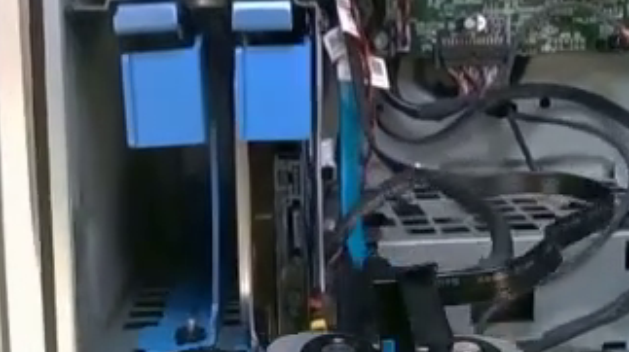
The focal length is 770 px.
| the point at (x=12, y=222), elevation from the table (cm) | 0.0 |
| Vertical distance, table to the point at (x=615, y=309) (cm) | 10.3 |
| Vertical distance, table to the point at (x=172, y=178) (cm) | 1.6 |
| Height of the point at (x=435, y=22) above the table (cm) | 1.5 |
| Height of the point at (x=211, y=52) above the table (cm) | 14.1 |
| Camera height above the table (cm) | 36.7 |
